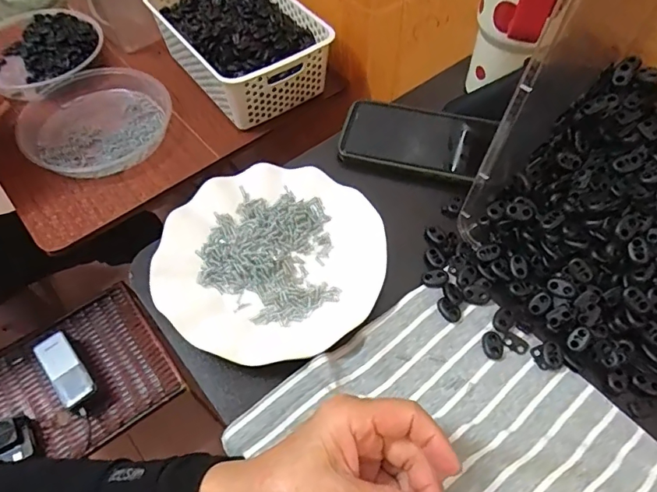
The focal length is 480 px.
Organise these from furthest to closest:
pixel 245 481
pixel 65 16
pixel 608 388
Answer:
pixel 65 16 → pixel 608 388 → pixel 245 481

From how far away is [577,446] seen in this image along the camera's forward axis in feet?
1.073

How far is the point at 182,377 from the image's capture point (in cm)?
79.1

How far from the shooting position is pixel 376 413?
0.906ft

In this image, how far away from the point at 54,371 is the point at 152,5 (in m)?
0.631

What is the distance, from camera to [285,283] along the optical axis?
39.5cm

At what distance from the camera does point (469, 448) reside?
1.060 feet

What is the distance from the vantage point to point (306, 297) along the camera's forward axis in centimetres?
38.9

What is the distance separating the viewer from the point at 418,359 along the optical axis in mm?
366

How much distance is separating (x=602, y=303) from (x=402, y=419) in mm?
197

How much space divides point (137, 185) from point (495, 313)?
0.581 m

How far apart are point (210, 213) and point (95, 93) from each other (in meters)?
0.593

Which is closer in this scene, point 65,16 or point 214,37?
point 214,37

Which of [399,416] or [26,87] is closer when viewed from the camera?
[399,416]

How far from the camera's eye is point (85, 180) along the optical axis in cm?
75.6

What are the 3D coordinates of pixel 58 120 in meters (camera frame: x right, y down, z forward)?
(-0.465, -0.217, 0.828)

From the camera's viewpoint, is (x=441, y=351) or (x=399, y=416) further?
(x=441, y=351)

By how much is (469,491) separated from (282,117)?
0.666 metres

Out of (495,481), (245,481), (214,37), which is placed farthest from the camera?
(214,37)

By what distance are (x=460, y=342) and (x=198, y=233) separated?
23.4cm

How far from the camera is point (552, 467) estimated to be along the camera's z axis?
0.321 metres

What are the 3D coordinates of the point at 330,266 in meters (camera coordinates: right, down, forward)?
(0.001, 0.018, 0.409)

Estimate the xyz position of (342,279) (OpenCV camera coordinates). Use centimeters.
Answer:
(1.2, 2.7, 39.8)
